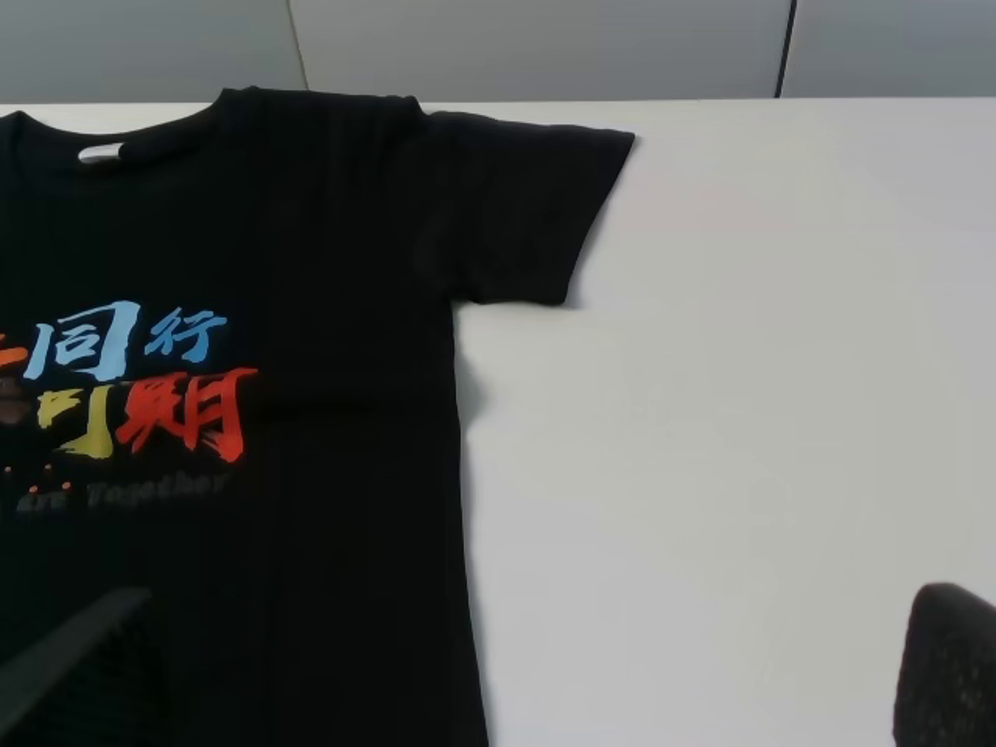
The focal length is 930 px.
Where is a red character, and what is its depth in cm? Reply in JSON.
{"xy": [153, 397], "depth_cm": 47.8}
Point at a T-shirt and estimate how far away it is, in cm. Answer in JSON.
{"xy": [234, 571], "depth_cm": 42.4}
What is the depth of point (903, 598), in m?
0.399
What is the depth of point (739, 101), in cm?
65.3
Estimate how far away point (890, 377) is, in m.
0.480
